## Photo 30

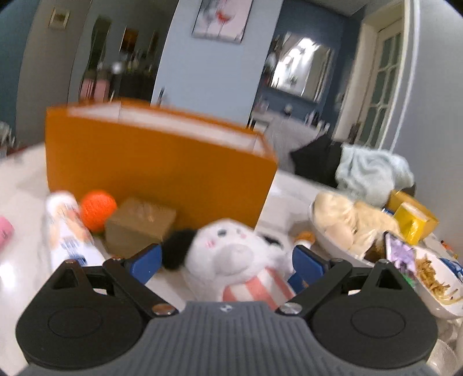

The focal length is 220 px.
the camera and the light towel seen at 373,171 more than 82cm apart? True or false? False
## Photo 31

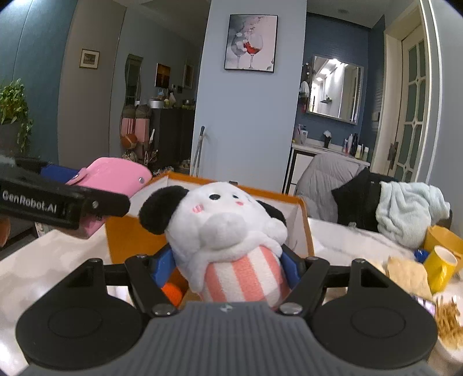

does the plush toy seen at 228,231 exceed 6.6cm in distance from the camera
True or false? True
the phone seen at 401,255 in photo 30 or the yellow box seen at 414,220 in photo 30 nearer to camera The phone.
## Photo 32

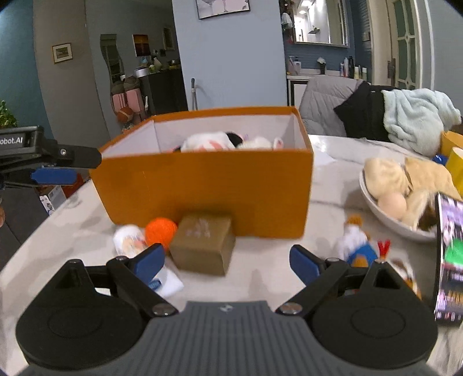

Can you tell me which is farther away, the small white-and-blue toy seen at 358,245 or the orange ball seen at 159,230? The orange ball is the farther one.
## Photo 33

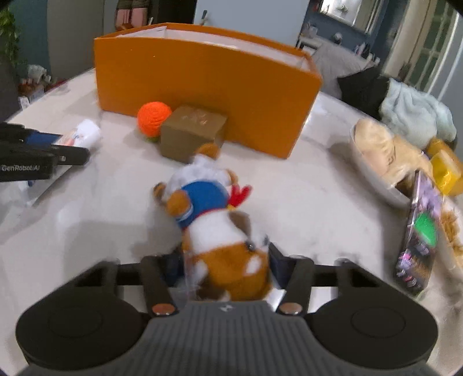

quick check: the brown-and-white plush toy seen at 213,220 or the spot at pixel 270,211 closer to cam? The brown-and-white plush toy seen at 213,220 sits closer.
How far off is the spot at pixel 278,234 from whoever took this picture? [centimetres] The camera is 19.4cm from the spot at pixel 278,234.
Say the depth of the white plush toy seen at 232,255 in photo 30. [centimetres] Somewhere near 13.7cm.
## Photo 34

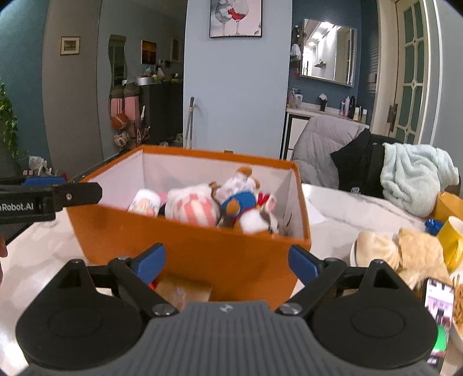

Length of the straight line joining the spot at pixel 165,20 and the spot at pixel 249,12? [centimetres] Best guess: 233.7cm.
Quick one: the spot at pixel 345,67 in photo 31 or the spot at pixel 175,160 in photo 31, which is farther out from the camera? The spot at pixel 175,160 in photo 31, it's more distant.
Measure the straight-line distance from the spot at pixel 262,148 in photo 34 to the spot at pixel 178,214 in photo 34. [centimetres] About 171.5cm.
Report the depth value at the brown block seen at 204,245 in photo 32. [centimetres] Depth: 20.8cm.
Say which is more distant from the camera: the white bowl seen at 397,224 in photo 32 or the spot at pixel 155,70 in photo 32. It's the spot at pixel 155,70 in photo 32.
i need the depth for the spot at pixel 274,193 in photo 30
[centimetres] Roughly 44.4cm from the viewpoint.
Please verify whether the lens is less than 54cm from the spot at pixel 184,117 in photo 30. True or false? True
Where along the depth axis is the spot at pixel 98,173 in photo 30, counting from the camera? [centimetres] Maybe 21.3cm.
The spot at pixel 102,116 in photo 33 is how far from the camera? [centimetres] 26.6cm from the camera.
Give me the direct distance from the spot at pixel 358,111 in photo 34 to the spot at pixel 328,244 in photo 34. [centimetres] I get 190.5cm.
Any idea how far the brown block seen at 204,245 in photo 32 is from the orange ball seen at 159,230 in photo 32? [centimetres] About 5.8cm.
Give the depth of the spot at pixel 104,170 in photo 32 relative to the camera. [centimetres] Close to 25.1cm.
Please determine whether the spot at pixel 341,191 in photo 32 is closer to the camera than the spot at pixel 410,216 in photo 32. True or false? False
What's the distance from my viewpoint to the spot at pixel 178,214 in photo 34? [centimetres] Maybe 24.4cm.
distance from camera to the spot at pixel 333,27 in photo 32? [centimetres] The depth is 155.8cm.
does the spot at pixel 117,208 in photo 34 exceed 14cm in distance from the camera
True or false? True
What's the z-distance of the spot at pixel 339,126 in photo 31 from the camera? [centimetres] Its depth is about 207.3cm.
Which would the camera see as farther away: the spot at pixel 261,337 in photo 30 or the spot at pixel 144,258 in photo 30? The spot at pixel 144,258 in photo 30 is deeper.
